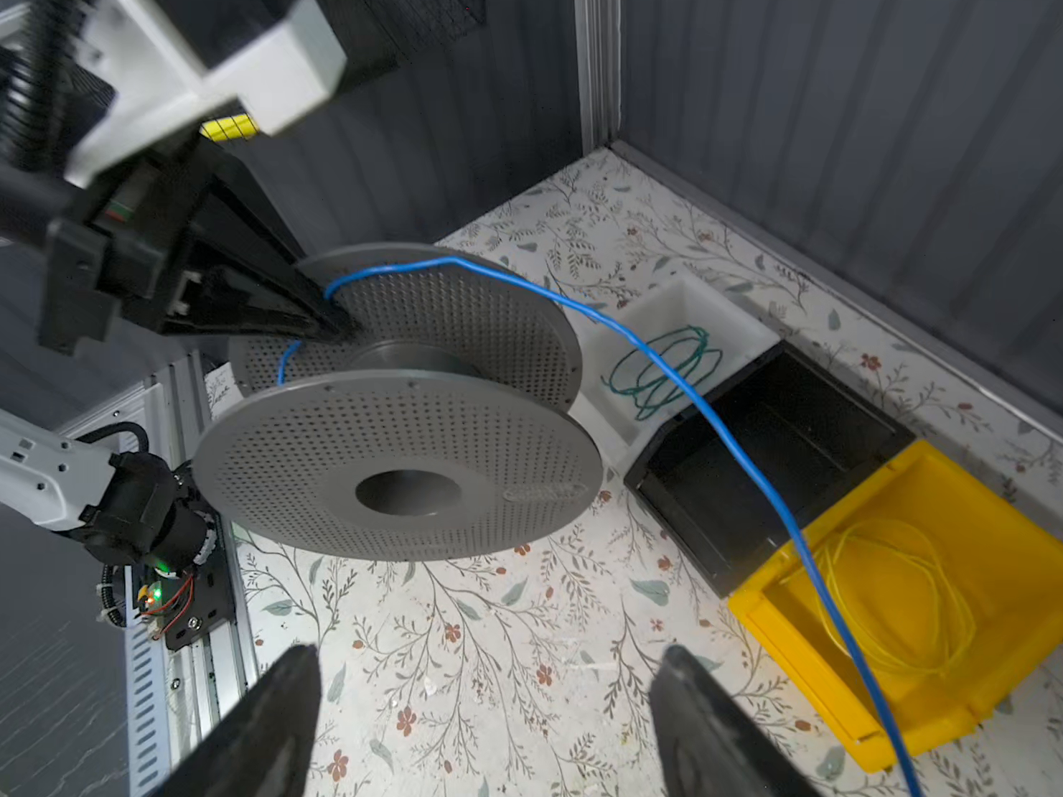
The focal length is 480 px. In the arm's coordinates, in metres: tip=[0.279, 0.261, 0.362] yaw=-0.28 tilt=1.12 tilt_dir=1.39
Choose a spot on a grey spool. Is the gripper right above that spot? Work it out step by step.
Grey spool: at (362, 464)
Where the gripper would land: (573, 755)
Offset right in the image ≈ -0.072 m
Offset up in the image ≈ 0.095 m
Image right, in the arm's axes = (cos(yaw), sin(yaw)) = (cos(-0.28), sin(-0.28)) = (0.961, -0.276)
Image up, in the arm's axes = (-sin(yaw), cos(yaw)) = (0.276, 0.961)
Move = offset right × image right + offset up × image up = -0.072 × (0.961, -0.276) + 0.095 × (0.276, 0.961) = (-0.043, 0.111) m
Goal = tip + move = (0.279, 0.261) + (-0.043, 0.111) = (0.236, 0.372) m
Distance to move = √((-0.043)² + 0.111²) = 0.119 m
Lined up (within 0.02 m)? 0.119 ≥ 0.02, so no
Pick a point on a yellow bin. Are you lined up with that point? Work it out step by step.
Yellow bin: at (1031, 586)
Where the gripper would land: (573, 755)
Offset right in the image ≈ 0.323 m
Offset up in the image ≈ 0.082 m
Image right, in the arm's axes = (cos(yaw), sin(yaw)) = (cos(-0.28), sin(-0.28)) = (0.961, -0.276)
Image up, in the arm's axes = (-sin(yaw), cos(yaw)) = (0.276, 0.961)
Move = offset right × image right + offset up × image up = 0.323 × (0.961, -0.276) + 0.082 × (0.276, 0.961) = (0.333, -0.010) m
Goal = tip + move = (0.279, 0.261) + (0.333, -0.010) = (0.612, 0.251) m
Distance to move = √(0.333² + (-0.010)²) = 0.333 m
Lined up (within 0.02 m)? 0.333 ≥ 0.02, so no
